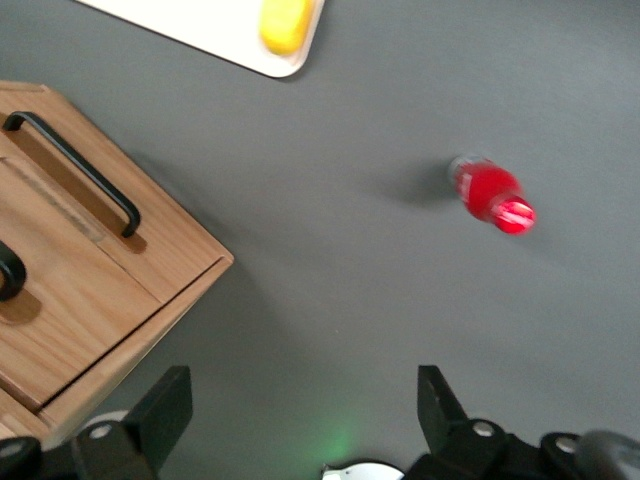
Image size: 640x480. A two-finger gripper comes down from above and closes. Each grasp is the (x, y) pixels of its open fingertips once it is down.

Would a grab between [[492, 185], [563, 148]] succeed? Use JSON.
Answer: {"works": false, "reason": "slips"}

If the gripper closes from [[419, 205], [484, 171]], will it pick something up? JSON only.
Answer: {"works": false, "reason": "misses"}

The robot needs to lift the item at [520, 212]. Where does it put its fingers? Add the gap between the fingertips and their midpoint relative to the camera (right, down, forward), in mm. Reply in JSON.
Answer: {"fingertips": [[469, 223], [537, 191]], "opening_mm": 59, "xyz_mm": [152, -28, 328]}

